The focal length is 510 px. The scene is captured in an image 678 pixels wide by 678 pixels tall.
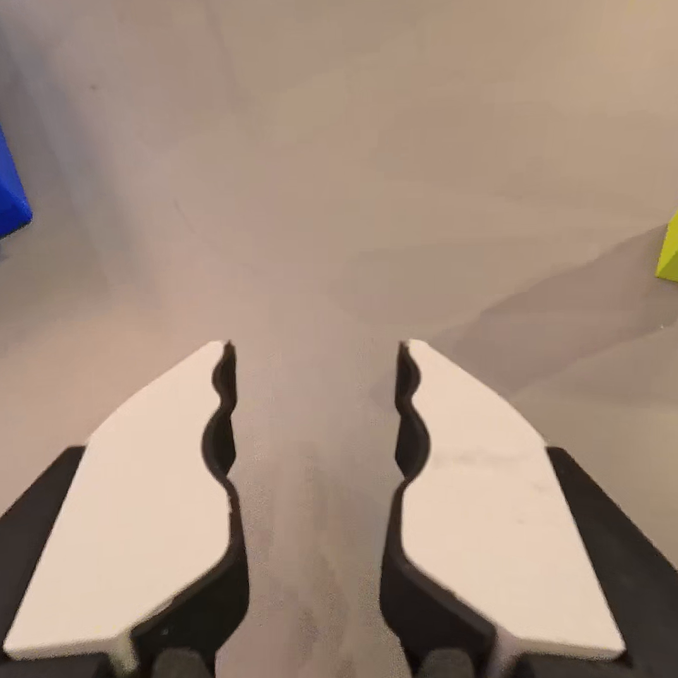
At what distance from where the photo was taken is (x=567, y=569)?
6.9cm

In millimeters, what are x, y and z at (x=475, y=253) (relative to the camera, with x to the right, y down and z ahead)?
(54, -32, 211)

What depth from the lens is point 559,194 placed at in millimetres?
218

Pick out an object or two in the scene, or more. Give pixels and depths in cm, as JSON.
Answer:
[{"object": "plain grey table", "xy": [302, 176], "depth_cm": 24.0}]

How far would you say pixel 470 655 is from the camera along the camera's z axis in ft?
0.202

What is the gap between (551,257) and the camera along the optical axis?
0.673ft

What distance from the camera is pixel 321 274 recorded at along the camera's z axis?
0.706ft

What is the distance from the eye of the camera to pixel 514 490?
0.082 meters

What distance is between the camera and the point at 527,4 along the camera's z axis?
0.268 meters

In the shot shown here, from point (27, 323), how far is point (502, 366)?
0.203m

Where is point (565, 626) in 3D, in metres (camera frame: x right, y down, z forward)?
(0.028, 0.036, 0.061)

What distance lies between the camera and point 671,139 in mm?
223
